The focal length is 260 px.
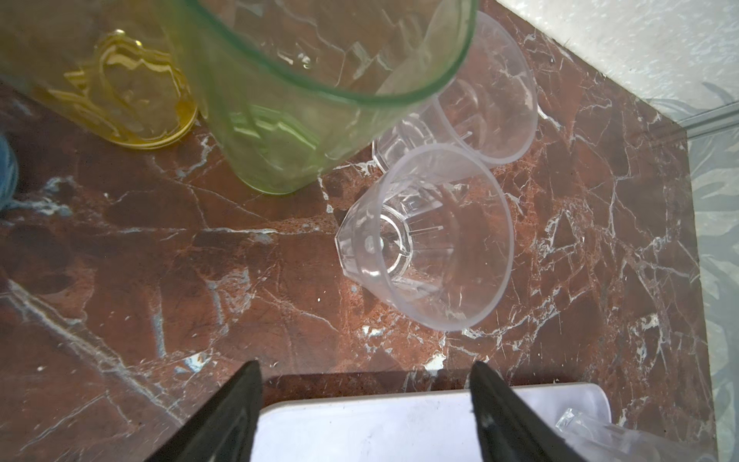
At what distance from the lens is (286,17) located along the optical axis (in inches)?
7.71

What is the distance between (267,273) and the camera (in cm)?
17.3

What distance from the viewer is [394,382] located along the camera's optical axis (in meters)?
0.20

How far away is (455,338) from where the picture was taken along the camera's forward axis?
22.8 centimetres

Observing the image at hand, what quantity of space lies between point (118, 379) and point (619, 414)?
49.1cm

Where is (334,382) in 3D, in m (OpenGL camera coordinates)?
(-0.024, -0.100, -0.183)

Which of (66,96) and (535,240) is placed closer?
(66,96)

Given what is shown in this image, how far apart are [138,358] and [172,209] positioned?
0.08m

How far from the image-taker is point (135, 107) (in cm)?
14.7

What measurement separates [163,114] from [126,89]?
22 mm

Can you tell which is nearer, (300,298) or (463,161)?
(463,161)

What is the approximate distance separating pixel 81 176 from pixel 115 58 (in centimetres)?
6.6

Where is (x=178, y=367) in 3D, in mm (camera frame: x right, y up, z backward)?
(-109, -74, -149)

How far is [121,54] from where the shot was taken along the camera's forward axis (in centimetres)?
14.9

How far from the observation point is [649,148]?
420mm

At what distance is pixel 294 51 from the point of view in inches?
7.70
